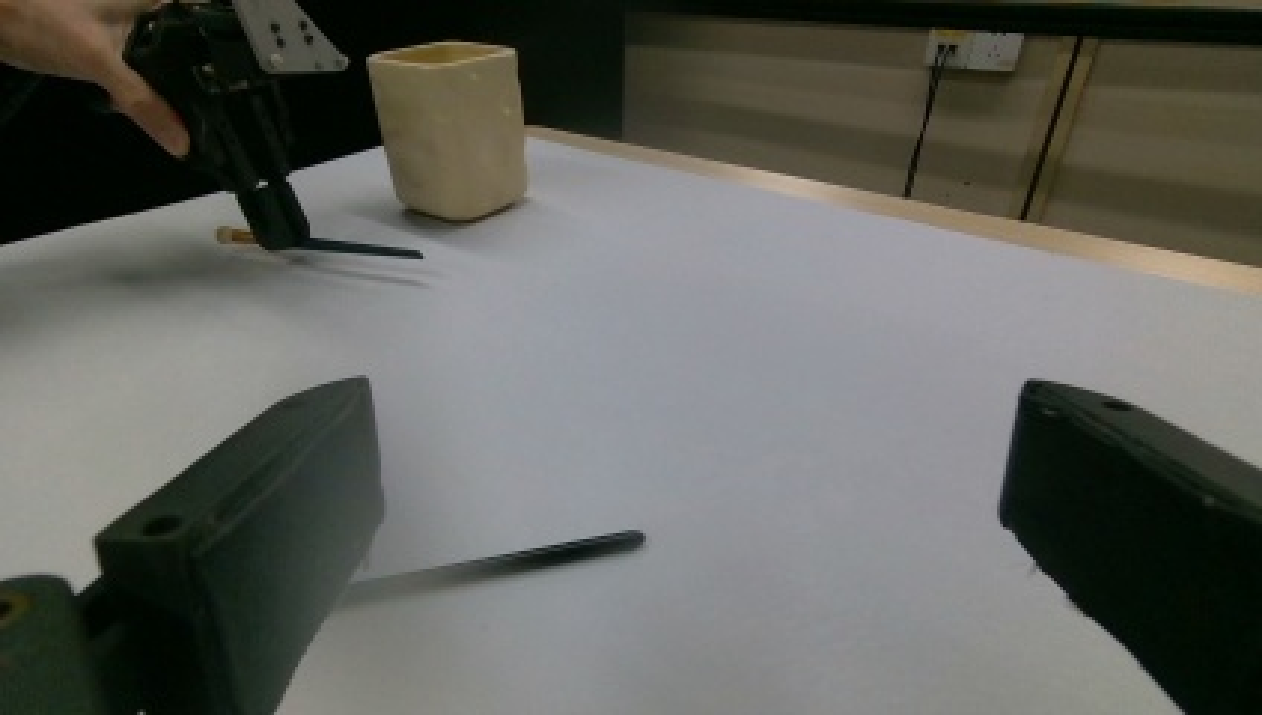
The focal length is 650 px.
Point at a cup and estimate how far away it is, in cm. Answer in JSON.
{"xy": [447, 126], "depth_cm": 42.9}
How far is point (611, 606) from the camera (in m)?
0.205
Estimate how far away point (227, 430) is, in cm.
28.2
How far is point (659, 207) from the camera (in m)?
0.490
